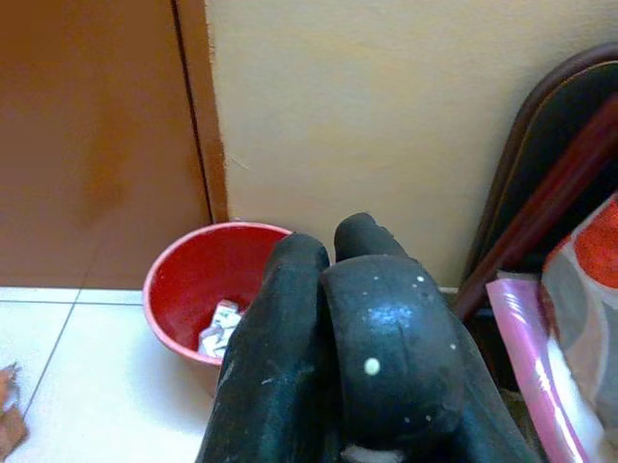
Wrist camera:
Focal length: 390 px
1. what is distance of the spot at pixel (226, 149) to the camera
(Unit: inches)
24
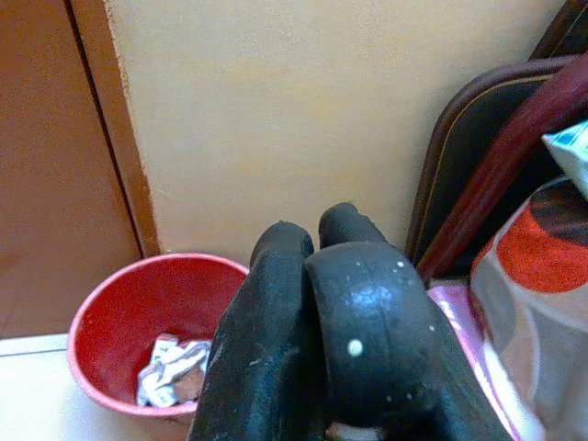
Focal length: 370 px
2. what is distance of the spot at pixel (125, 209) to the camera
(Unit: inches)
23
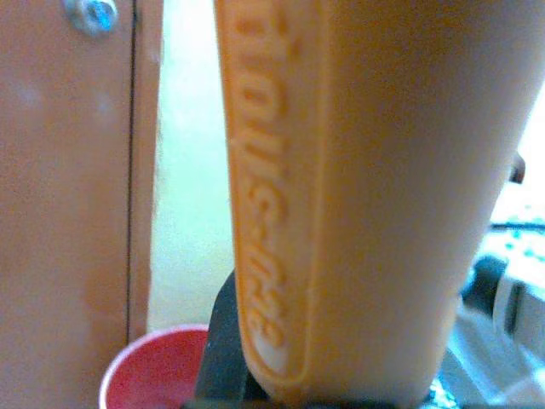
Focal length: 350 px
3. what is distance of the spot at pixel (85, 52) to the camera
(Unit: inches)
18
